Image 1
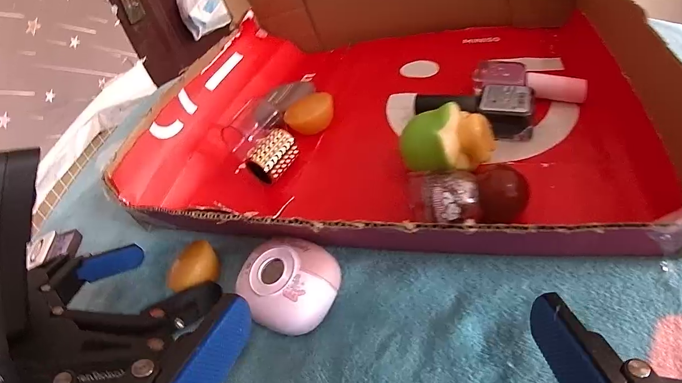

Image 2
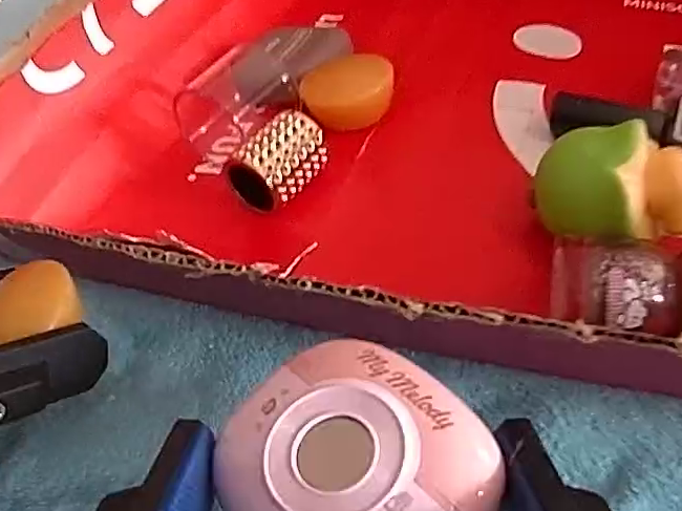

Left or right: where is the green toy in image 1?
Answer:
right
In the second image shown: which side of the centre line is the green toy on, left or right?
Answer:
right
